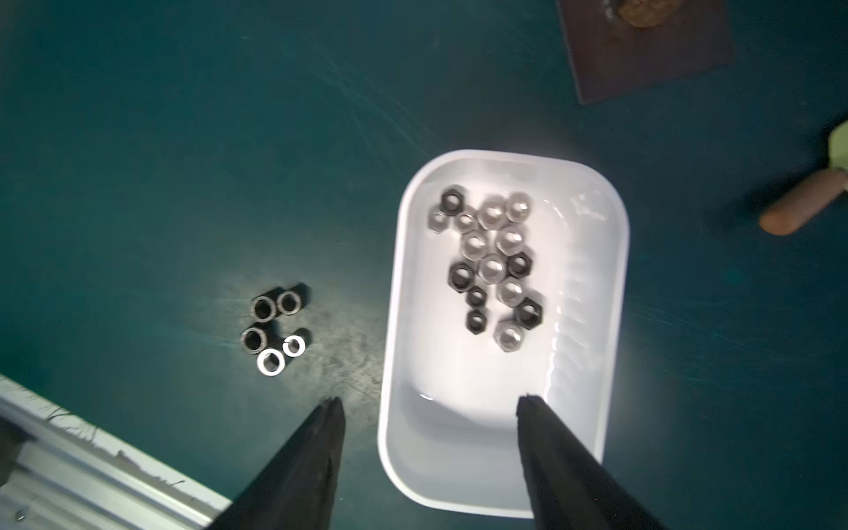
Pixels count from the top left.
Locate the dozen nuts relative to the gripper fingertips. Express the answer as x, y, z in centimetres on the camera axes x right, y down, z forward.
6.5, -4.2, 17.6
